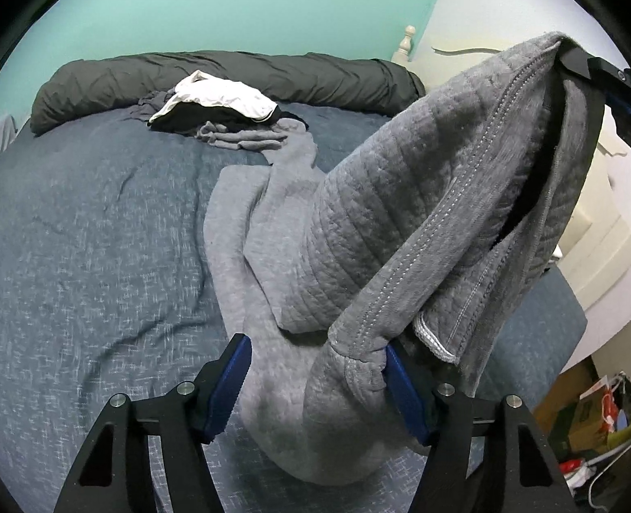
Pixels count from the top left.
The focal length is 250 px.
Where in the image do you see a grey quilted garment, and how far from the camera (in cm)?
Answer: x=379, y=222, 10.0 cm
What's the depth to the spot at pixel x=277, y=122, in cm? Leave out the unit.
Answer: 58.0
